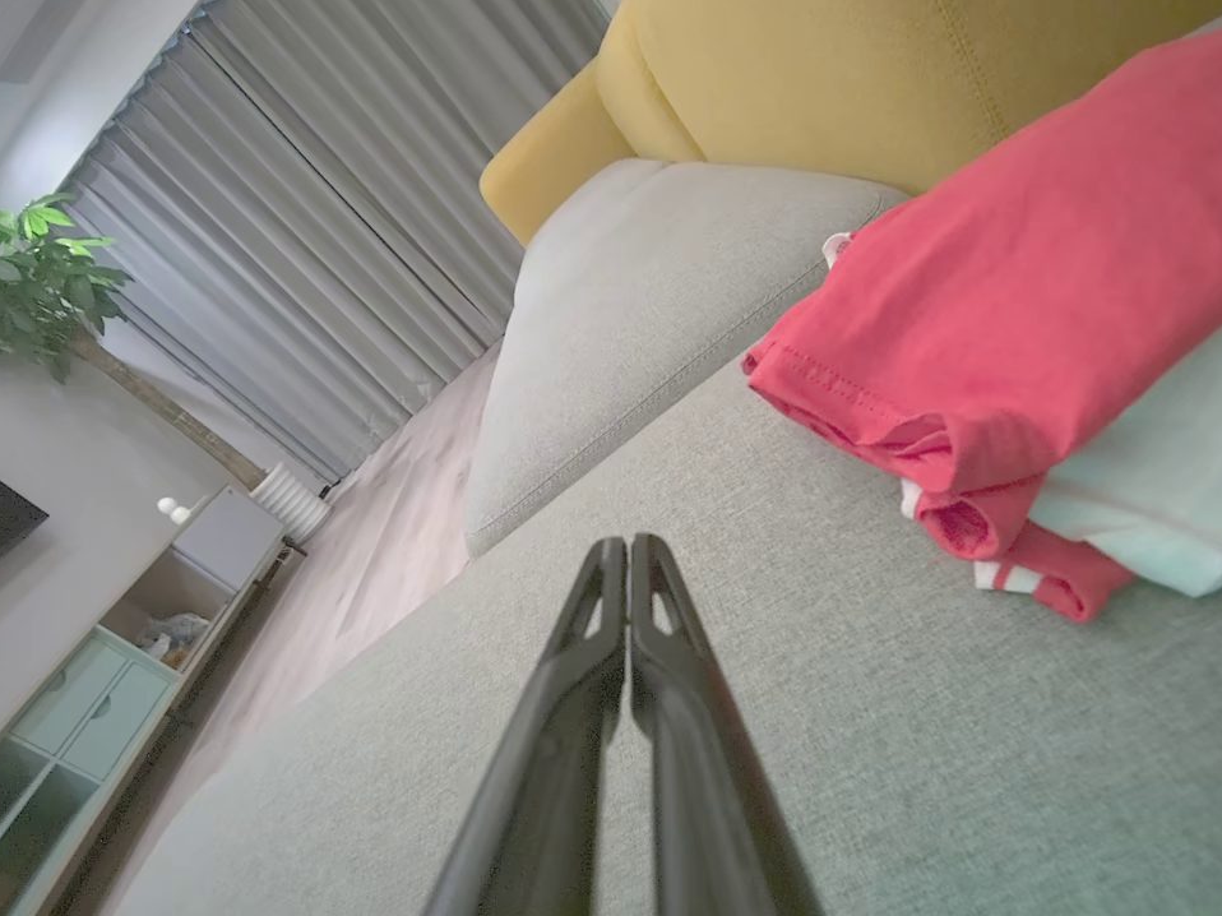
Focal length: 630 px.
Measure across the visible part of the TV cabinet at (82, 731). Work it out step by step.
Actual size ≈ 34.3 cm
Edges: (38, 693), (129, 771)
Size in pixels = √((129 - 38)² + (771 - 693)²) = 120 px
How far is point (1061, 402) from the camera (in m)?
0.142
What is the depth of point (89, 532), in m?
2.525
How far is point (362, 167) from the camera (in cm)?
321.0
